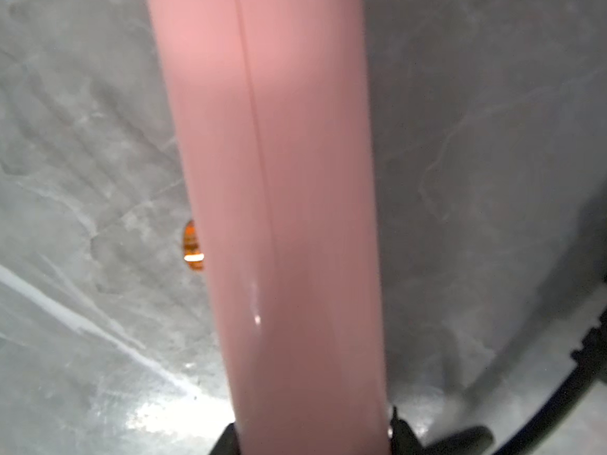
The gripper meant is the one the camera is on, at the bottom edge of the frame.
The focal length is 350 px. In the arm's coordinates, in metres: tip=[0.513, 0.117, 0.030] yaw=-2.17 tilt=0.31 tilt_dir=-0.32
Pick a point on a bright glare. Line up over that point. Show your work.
Bright glare: pixel (164, 414)
Going straight down, the gripper lands at: (312, 413)
Error right in the image: about -0.047 m
Error up in the image: about -0.003 m
Image right, in the arm's axes = (cos(yaw), sin(yaw)) = (cos(-2.17), sin(-2.17)) = (-0.564, -0.826)
Image up, in the arm's axes = (-sin(yaw), cos(yaw)) = (0.826, -0.564)
Move = error right * image right + error up * image up = -0.047 * (-0.564, -0.826) + (-0.003) * (0.826, -0.564) = (0.024, 0.041) m
Target = tip + move = (0.513, 0.117) + (0.024, 0.041) = (0.537, 0.158) m
Length of the move = sqrt(0.024^2 + 0.041^2) = 0.048 m
Lined up before moving (within 0.02 m)? 0.048 >= 0.02, so no
